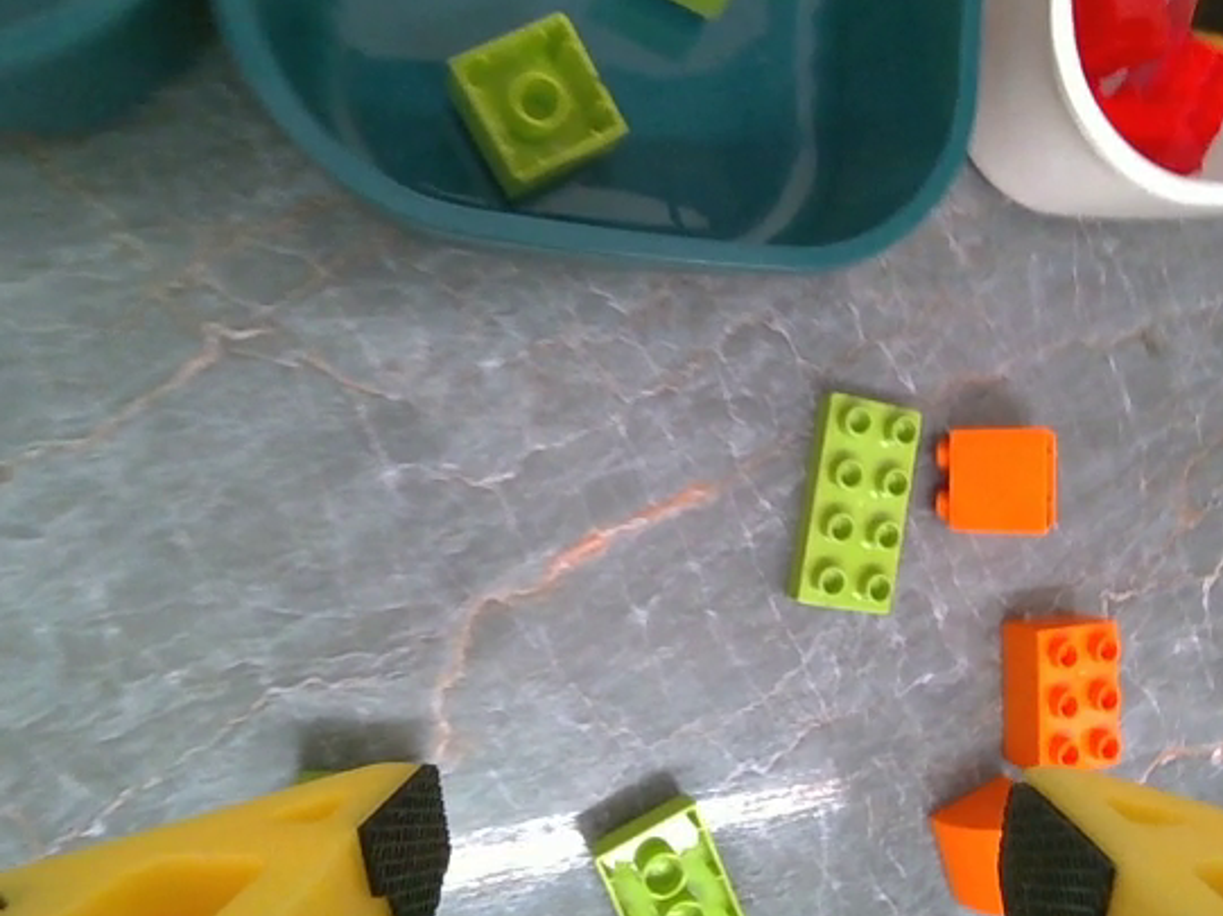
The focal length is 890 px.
Suppose the green square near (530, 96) and the orange square brick near (1063, 661) trade spots. Would the green square then be the one farther left in the image?
Options: no | yes
-> no
If the orange square brick near (1063, 661) and the green square swapped places, would the orange square brick near (1063, 661) end up farther right in the picture?
Options: yes | no
-> no
Which of the green square or the big green brick near (661, 869) leaves more empty space between itself and the top of the image?
Options: the green square | the big green brick
-> the big green brick
